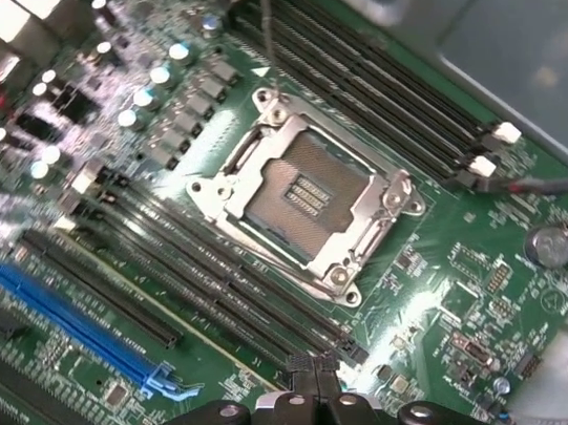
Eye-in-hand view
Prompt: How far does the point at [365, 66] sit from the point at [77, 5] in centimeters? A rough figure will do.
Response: Approx. 14 cm

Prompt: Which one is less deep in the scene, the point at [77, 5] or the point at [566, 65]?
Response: The point at [566, 65]

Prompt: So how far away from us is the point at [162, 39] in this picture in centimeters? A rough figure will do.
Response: Approx. 21 cm

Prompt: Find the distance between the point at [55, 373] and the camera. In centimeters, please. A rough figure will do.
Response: Approx. 20 cm

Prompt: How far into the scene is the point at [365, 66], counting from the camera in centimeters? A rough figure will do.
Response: Approx. 21 cm

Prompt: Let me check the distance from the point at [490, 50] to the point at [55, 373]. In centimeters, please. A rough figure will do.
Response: Approx. 25 cm

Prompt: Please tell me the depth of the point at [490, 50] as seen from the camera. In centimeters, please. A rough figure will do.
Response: Approx. 18 cm

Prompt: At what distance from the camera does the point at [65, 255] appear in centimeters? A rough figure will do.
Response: Approx. 20 cm

